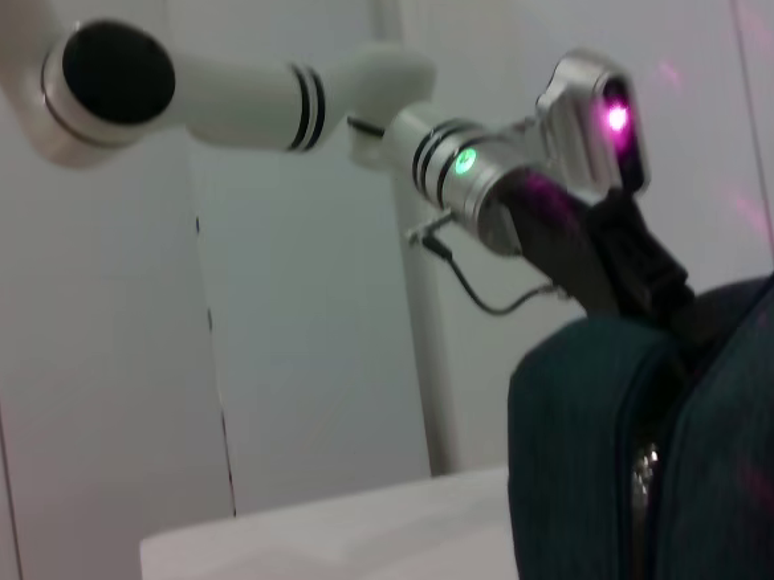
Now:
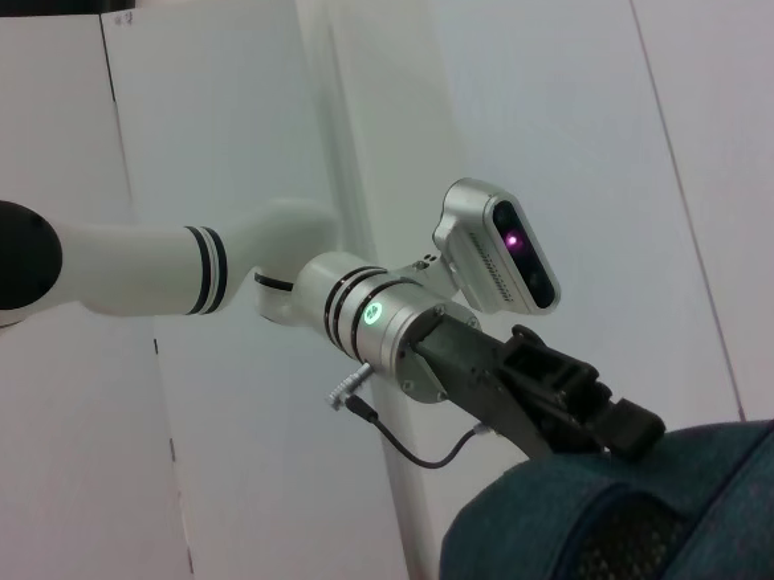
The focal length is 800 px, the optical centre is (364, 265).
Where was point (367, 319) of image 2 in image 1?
[457, 169]
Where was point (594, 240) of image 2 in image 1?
[652, 130]
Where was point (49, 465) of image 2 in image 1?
[94, 325]
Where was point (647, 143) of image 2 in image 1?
[720, 32]
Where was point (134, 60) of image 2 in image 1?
out of view
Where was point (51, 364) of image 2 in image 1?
[97, 230]
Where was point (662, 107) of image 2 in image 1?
out of view
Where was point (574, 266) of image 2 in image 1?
hidden
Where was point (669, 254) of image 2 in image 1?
[729, 145]
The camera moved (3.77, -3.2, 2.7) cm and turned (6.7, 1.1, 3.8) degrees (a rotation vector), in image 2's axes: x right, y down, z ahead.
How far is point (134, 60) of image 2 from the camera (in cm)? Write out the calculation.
In image 1: out of view, so can't triangulate
Depth by eye ≈ 136.7 cm
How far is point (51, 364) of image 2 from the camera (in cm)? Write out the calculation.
In image 1: (97, 230)
Lens distortion: small
Corrected for the turn = (97, 230) rotated by (-6.7, -1.1, -3.8) degrees = (80, 342)
Parallax in x = 80 - 51 = 29 px
Pixels from centre = 80 - 364 = -284 px
Depth = (focal length * move right - pixels from centre * move ahead) / parallax = (800 * 3.77 - (-284) * 2.7) / 29 = (3016 - (-766.8)) / 29 = 3782.8 / 29 = 130.4 cm
